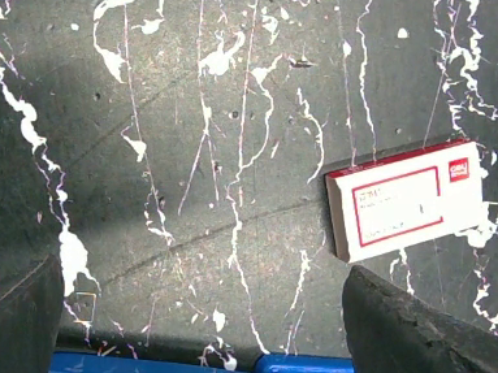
1. Set the gripper width for the small white box at [406, 198]: how wide is it? A rough figure will do.
~40 mm
2. How much distance separates the camera from the red label at [459, 165]? A rough figure will do.
~246 mm
3. Distance of the small white box at [406, 198] relative to the red label at [459, 165]? A rough figure will do.
~29 mm
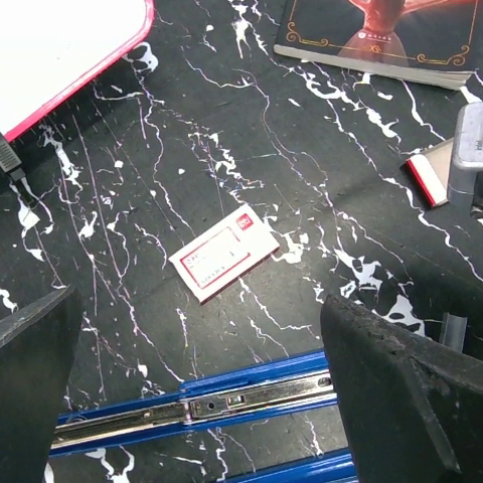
4. How much distance separates the camera from the small white box at [231, 247]? A rough figure will do.
~303 mm
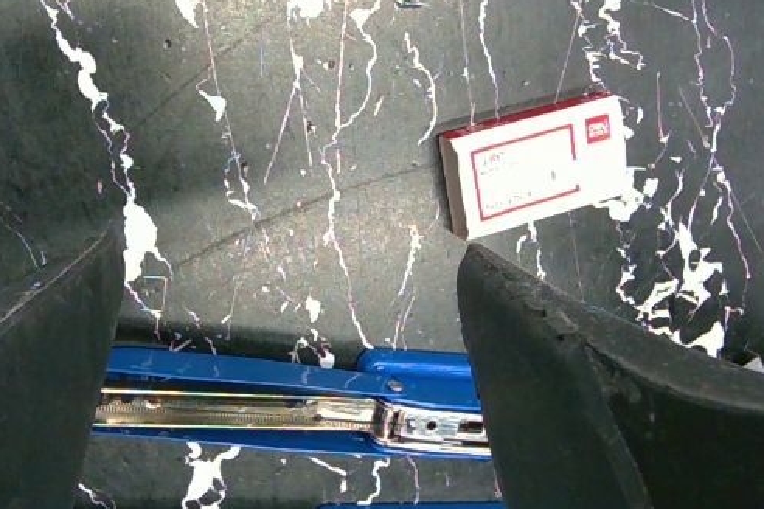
5. How much distance separates the camera from the small box at [533, 165]? A rough figure will do.
~243 mm
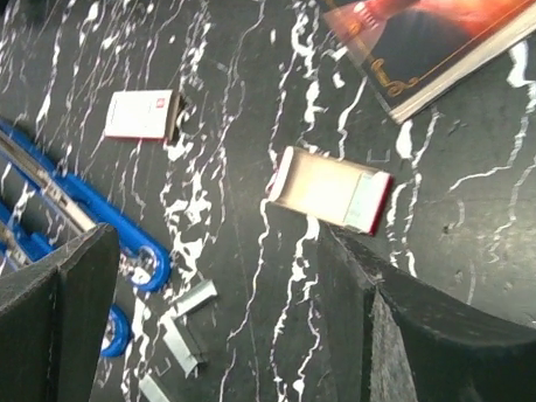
6. How much distance separates the camera from the small box at [143, 113]? A rough figure will do.
~423 mm
